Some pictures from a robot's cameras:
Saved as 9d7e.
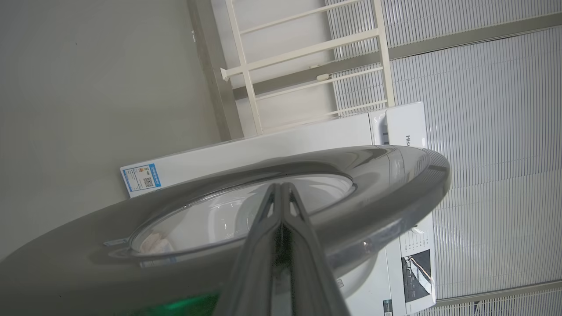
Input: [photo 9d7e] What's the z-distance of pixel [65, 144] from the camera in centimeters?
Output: 48
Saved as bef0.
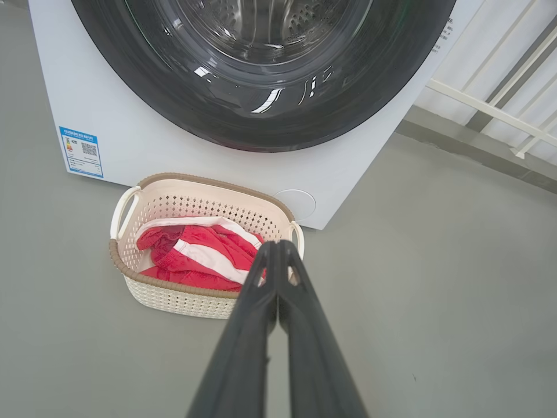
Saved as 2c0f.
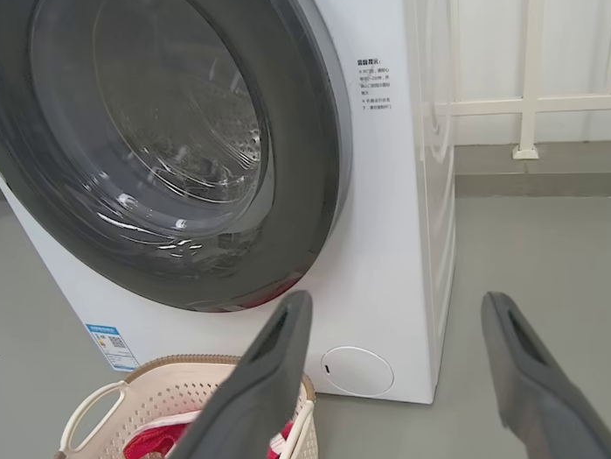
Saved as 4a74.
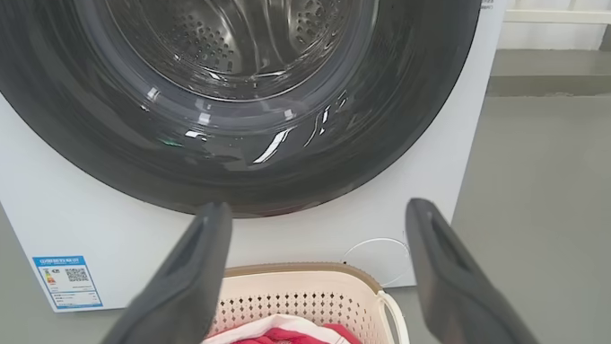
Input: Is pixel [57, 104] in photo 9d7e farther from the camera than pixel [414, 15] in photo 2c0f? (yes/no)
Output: yes
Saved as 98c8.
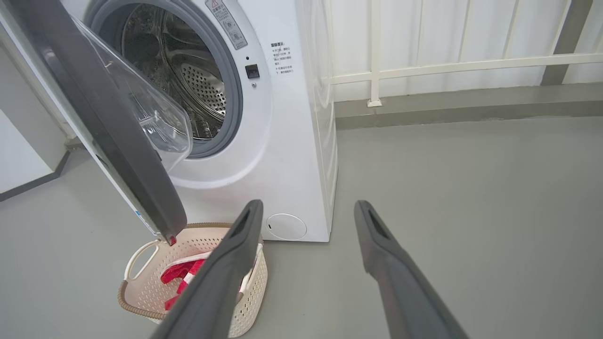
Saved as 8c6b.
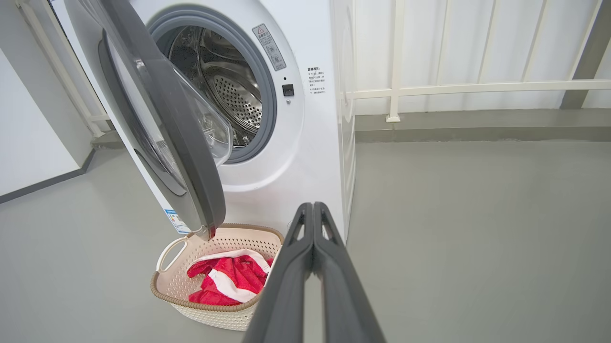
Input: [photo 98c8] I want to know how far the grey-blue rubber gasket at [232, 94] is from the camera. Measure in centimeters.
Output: 44
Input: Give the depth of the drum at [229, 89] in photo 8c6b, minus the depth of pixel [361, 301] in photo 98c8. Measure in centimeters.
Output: 34
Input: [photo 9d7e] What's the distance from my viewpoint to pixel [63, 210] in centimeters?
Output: 47
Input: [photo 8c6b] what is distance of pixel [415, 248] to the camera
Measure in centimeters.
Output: 68
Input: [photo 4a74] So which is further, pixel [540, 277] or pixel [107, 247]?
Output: pixel [540, 277]
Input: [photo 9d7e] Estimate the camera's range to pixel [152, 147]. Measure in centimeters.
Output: 75
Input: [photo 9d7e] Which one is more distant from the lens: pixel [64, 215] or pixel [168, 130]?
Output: pixel [168, 130]
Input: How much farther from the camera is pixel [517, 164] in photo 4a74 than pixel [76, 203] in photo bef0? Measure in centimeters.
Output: 54
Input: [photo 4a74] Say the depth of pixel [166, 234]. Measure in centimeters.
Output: 57
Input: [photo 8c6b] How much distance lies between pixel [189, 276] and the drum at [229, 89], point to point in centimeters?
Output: 65
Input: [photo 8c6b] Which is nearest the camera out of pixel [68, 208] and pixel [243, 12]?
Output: pixel [243, 12]
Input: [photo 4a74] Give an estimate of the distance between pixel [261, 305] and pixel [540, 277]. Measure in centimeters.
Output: 53
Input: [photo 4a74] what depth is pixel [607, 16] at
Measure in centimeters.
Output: 130
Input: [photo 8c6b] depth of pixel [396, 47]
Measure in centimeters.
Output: 112
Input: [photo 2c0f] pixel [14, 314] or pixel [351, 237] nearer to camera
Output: pixel [351, 237]
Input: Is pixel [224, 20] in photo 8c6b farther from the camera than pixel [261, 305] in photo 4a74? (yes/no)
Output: no
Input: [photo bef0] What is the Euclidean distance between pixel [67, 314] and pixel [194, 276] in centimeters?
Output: 20
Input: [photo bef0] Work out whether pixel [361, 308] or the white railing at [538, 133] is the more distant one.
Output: white railing at [538, 133]
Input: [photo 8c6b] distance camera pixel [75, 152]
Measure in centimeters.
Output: 153
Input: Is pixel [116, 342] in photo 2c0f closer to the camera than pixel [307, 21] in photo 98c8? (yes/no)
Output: no
